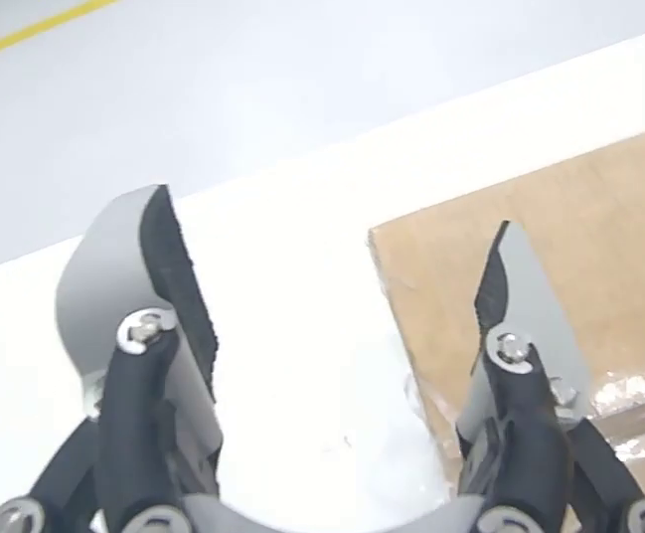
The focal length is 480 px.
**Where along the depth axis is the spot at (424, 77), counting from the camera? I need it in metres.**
Maybe 1.325 m.

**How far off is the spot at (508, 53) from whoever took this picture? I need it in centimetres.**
It's about 129.3 cm away.

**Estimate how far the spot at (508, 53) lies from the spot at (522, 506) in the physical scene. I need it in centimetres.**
About 147.2 cm apart.

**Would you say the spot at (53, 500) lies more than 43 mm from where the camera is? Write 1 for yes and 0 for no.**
1

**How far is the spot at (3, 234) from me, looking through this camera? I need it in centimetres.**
It's 144.0 cm away.

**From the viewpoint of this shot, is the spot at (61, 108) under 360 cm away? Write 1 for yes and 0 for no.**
1

